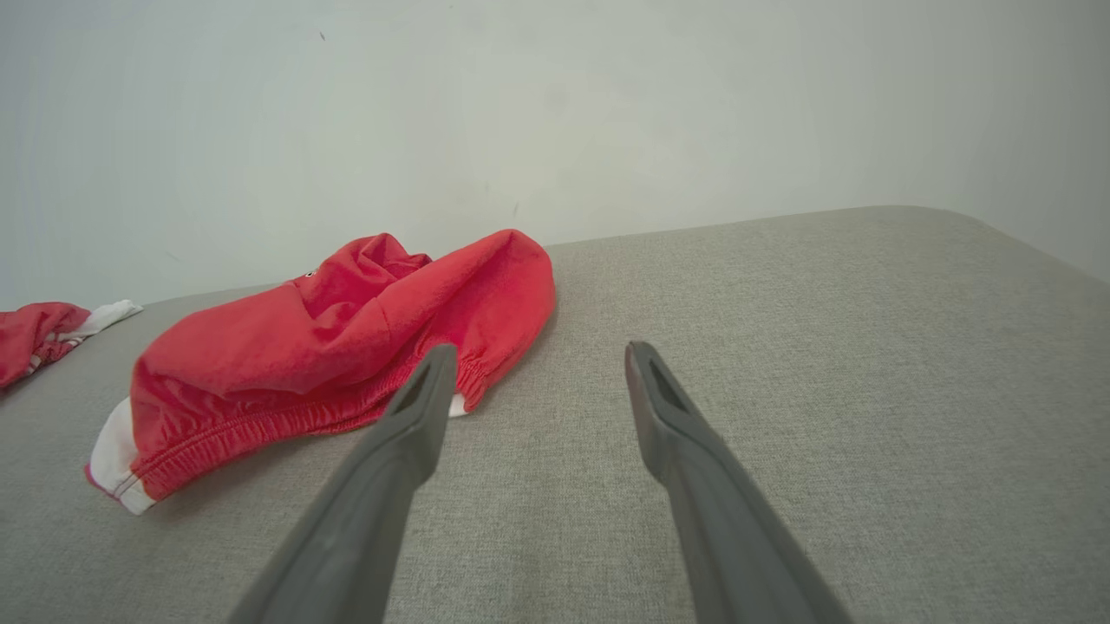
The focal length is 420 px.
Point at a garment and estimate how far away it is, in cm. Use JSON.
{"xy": [347, 347], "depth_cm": 21.5}
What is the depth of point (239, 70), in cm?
53.1
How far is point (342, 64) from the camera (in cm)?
51.9
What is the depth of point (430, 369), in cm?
9.9
